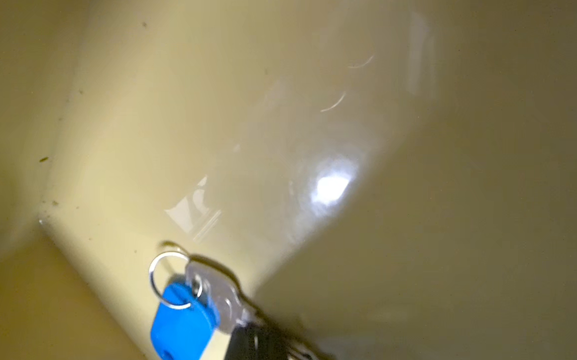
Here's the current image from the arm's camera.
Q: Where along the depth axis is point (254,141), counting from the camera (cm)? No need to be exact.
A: It's about 7 centimeters away.
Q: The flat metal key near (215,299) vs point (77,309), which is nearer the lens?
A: Going with the flat metal key near (215,299).
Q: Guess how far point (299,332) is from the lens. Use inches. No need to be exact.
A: The depth is 4 inches.
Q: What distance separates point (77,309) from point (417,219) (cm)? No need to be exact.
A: Best guess: 14 centimeters.
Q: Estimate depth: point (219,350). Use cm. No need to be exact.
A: About 12 centimeters from the camera.
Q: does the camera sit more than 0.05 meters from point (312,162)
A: Yep.
